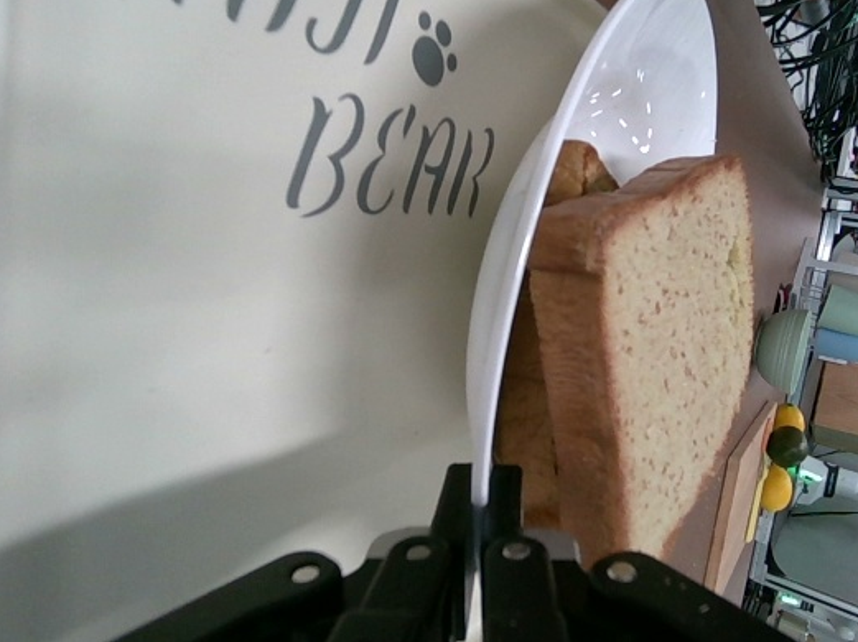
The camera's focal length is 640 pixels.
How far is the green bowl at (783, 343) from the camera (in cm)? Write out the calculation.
Real size ≈ 10.4 cm
Edge pixels: (775, 385), (787, 312)
Size in pixels = √((787 − 775)² + (385 − 312)²) = 74 px
Depth = focal length × real size ÷ size in pixels = 640 × 10.4 ÷ 74 = 89.9 cm
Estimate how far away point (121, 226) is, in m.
0.115
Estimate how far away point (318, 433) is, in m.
0.168
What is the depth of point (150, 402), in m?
0.126
